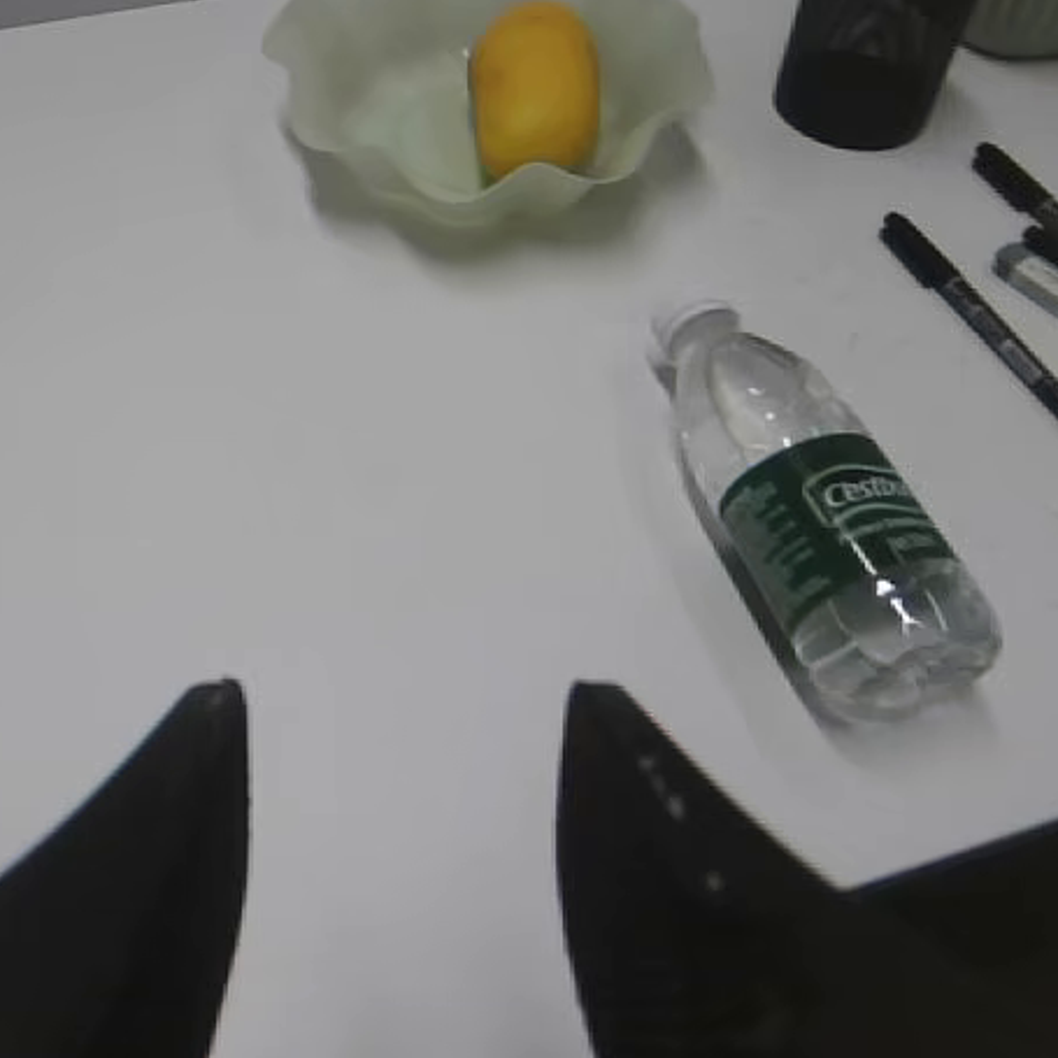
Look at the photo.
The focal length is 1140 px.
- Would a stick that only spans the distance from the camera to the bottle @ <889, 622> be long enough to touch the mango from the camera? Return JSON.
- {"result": "no"}
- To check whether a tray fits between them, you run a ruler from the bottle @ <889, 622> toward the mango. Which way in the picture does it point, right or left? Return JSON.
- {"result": "left"}
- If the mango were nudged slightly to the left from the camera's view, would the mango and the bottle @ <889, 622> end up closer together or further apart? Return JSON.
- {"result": "further apart"}
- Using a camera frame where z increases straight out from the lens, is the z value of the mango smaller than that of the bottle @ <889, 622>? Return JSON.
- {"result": "no"}
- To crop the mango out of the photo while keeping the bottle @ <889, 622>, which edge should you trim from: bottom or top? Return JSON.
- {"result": "top"}
